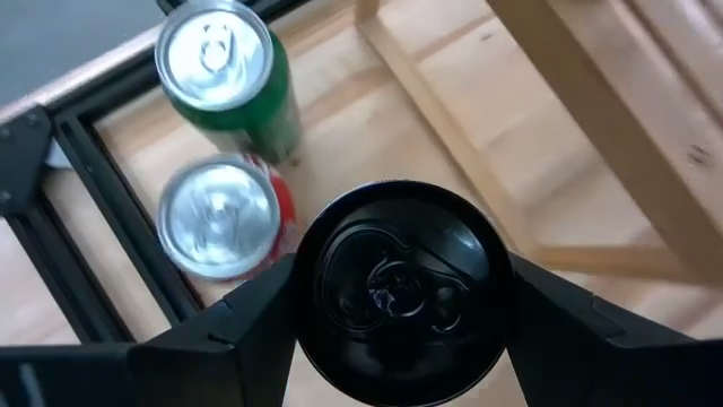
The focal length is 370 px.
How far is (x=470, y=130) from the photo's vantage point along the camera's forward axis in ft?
0.98

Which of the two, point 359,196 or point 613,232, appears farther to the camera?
point 613,232

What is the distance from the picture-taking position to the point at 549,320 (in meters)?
0.07

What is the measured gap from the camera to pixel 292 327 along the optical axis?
9.0 cm

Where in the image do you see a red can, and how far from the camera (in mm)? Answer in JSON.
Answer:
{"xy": [220, 221], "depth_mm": 155}

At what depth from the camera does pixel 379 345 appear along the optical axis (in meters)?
0.09

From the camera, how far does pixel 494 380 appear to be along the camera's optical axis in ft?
0.93

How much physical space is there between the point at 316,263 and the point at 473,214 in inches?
1.58

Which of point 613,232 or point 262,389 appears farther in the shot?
point 613,232

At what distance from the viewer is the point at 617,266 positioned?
0.669ft

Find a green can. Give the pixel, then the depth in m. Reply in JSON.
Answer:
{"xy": [232, 74], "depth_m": 0.168}

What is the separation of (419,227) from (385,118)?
0.22 metres

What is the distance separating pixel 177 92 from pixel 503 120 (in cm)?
24.2

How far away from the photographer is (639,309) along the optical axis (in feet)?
0.98

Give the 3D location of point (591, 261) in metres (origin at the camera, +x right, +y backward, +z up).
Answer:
(0.145, -0.231, -0.035)

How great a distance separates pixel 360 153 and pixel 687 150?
0.661 ft

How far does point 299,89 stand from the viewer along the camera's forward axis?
0.29m

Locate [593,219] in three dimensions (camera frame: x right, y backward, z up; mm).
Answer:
(190, -300, -11)

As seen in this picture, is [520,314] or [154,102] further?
[154,102]
